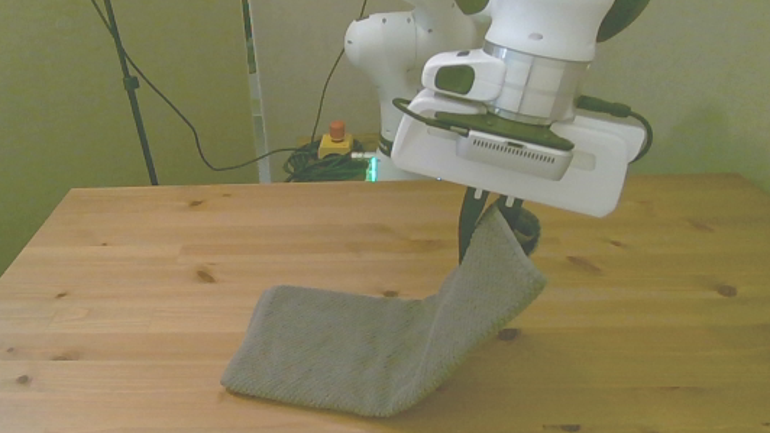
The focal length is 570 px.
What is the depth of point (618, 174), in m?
0.47
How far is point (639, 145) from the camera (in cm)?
47.1
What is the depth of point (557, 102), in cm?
44.5
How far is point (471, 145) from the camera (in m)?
0.50
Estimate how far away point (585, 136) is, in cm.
46.7
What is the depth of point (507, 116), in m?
0.47
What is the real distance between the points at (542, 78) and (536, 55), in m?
0.02
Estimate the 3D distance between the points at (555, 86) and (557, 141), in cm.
5.5
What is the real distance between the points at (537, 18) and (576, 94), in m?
0.07
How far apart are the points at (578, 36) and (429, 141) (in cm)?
14.2
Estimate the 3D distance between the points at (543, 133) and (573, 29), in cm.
8.6
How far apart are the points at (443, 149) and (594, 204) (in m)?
0.14
